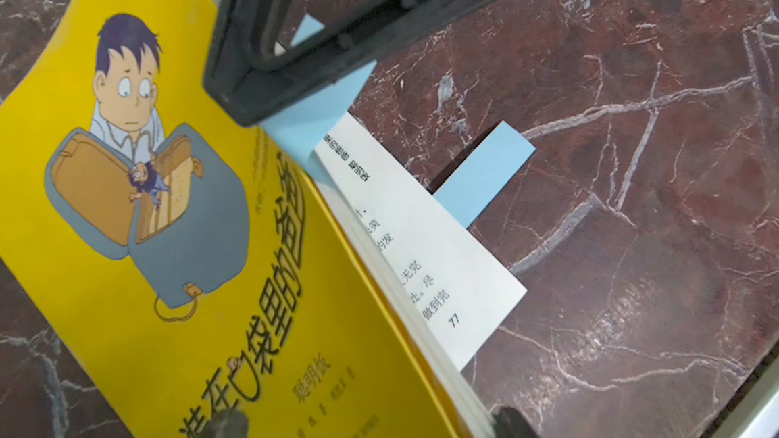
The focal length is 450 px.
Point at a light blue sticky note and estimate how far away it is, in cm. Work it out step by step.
Pixel: (497, 157)
Opposite edges: (449, 212), (519, 133)
Span in the image = √((519 - 449)² + (212 - 133)²) = 106 px
True span ≈ 4.9 cm
Depth = focal length · true span / span in the image = 450 · 4.9 / 106 = 20.8 cm
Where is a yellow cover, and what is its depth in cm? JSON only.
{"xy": [186, 264], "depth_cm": 16.7}
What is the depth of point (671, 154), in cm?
21.3
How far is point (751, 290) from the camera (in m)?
0.198
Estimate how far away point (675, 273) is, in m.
0.199
